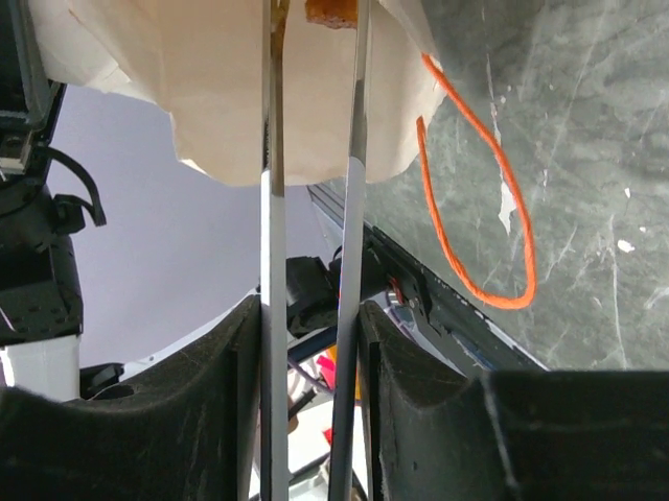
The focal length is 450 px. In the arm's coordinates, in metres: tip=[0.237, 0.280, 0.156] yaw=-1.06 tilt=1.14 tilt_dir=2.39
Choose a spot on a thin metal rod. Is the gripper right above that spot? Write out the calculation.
Thin metal rod: pixel (355, 174)
Going straight down, the gripper lands at: (657, 147)
Error right in the image ~ -0.020 m
Error up in the image ~ 0.034 m, after correcting for the viewing angle (in raw pixels, the point is below the landing spot)
Image right, in the arm's axes = (cos(yaw), sin(yaw)) = (cos(-1.06), sin(-1.06)) = (0.489, -0.872)
Image up, in the arm's axes = (-sin(yaw), cos(yaw)) = (0.872, 0.489)
Move = error right * image right + error up * image up = -0.020 * (0.489, -0.872) + 0.034 * (0.872, 0.489) = (0.020, 0.034) m
Goal = tip + move = (0.237, 0.280) + (0.020, 0.034) = (0.257, 0.314) m
Distance to move = sqrt(0.020**2 + 0.034**2) = 0.039 m
Lined up (within 0.02 m)? 0.039 >= 0.02, so no
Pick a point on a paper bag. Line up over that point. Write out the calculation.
Paper bag: pixel (162, 51)
Going straight down, the gripper lands at: (657, 147)
Error right in the image ~ -0.162 m
Error up in the image ~ -0.023 m, after correcting for the viewing angle (in raw pixels, the point is above the landing spot)
Image right, in the arm's axes = (cos(yaw), sin(yaw)) = (cos(-1.06), sin(-1.06)) = (0.489, -0.872)
Image up, in the arm's axes = (-sin(yaw), cos(yaw)) = (0.872, 0.489)
Move = error right * image right + error up * image up = -0.162 * (0.489, -0.872) + (-0.023) * (0.872, 0.489) = (-0.099, 0.130) m
Goal = tip + move = (0.237, 0.280) + (-0.099, 0.130) = (0.138, 0.410) m
Distance to move = sqrt((-0.099)**2 + 0.130**2) = 0.163 m
Lined up before the move (within 0.02 m)? 0.163 >= 0.02, so no
